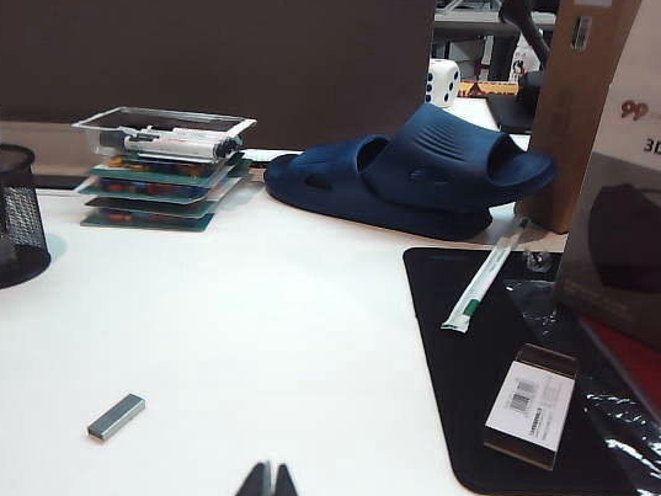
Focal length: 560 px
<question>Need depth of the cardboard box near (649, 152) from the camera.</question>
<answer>around 14.6 inches</answer>
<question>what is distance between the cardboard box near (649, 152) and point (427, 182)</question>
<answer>around 8.6 inches</answer>
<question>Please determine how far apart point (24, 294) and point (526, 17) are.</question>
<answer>around 23.4 inches</answer>
